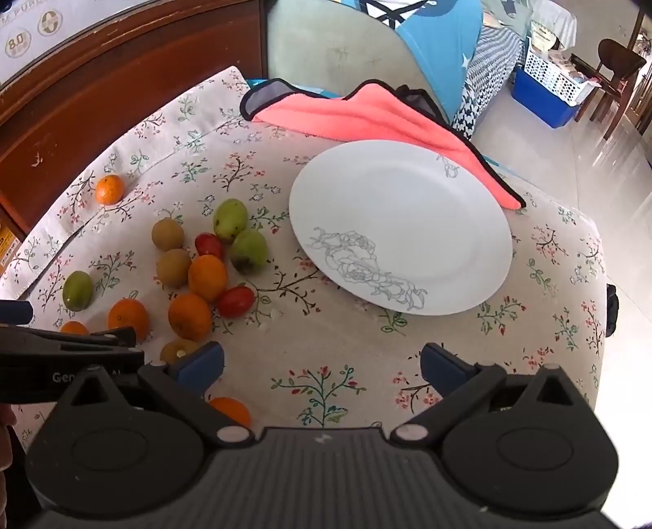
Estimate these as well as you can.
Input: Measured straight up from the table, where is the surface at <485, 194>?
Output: ~16 millimeters
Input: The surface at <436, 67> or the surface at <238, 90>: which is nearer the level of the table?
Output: The surface at <238, 90>
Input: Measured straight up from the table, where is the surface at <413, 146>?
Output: ~16 millimeters
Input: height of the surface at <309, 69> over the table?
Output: ~19 millimeters
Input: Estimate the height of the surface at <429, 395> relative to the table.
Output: ~0 millimeters
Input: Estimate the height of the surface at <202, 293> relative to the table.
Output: ~18 millimeters
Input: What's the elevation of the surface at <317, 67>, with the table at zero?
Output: ~27 millimeters
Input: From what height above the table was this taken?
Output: ~199 millimeters
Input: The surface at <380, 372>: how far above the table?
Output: ~0 millimeters
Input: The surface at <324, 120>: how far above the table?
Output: ~17 millimeters
